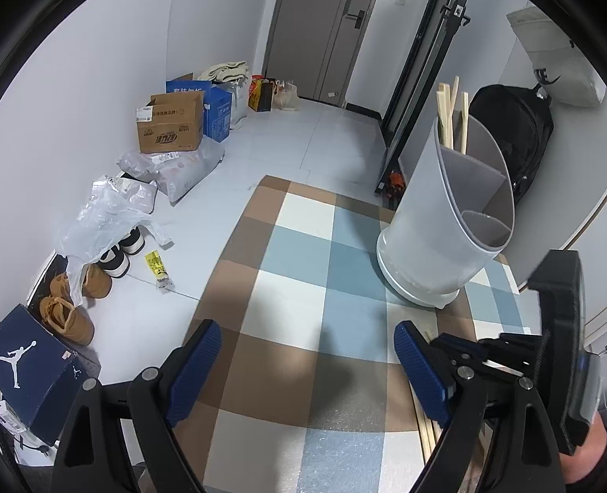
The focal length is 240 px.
> How much deeper does pixel (300, 112) sit in the image than pixel (287, 329)? Tell me briefly.
Looks like 153.7 centimeters.
> Compute the norm of the vector from pixel (318, 135) to pixel (300, 112). Tell me briefly.
Around 44.9 centimeters.
> Check which of pixel (438, 392) and pixel (318, 135) is farther from the camera. Answer in a sentence.
Pixel (318, 135), it's more distant.
